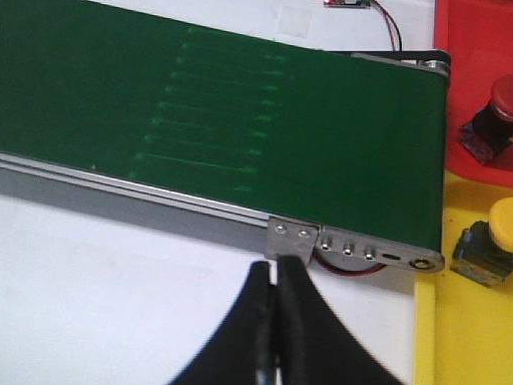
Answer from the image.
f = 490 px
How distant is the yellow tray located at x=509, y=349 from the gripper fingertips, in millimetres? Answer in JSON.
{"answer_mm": 298}
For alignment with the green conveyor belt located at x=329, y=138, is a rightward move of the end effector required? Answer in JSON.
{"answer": true}
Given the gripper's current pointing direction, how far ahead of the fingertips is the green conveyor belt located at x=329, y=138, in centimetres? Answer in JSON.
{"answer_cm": 23}
